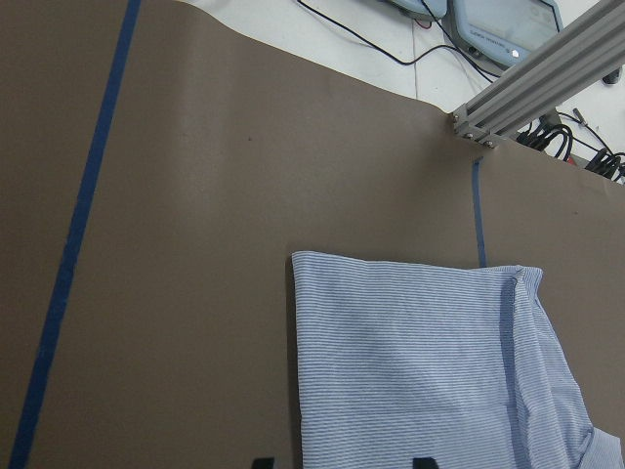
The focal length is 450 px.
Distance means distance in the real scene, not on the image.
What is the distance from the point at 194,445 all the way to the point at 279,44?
504 mm

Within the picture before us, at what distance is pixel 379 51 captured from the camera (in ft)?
2.30

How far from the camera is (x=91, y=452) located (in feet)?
0.94

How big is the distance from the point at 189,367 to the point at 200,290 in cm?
5.8

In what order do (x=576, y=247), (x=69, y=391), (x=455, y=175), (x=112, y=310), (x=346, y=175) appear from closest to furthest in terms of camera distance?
(x=69, y=391) < (x=112, y=310) < (x=346, y=175) < (x=455, y=175) < (x=576, y=247)

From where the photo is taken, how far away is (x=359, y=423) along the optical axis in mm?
373

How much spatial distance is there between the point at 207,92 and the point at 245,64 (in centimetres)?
5.6

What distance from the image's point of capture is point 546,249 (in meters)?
0.56

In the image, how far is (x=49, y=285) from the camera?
1.005 ft

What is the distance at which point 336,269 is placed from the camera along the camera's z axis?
411mm

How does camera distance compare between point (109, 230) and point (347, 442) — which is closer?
point (109, 230)

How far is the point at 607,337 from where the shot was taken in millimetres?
563

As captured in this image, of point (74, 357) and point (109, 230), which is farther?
point (109, 230)

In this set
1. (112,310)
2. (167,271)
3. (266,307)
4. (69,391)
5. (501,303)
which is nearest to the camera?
(69,391)

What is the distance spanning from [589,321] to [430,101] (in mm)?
389

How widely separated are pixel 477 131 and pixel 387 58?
241 millimetres

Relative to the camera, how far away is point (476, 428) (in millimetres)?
422

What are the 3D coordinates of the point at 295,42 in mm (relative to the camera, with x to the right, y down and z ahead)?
(-24, -269, 627)

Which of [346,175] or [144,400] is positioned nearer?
[144,400]

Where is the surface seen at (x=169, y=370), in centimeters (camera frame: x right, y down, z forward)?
(-10.2, 9.5, 32.3)

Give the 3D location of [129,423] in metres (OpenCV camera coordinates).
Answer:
(-0.122, 0.124, 0.301)

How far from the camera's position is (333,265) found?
41.1cm

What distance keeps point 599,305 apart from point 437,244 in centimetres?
26.3
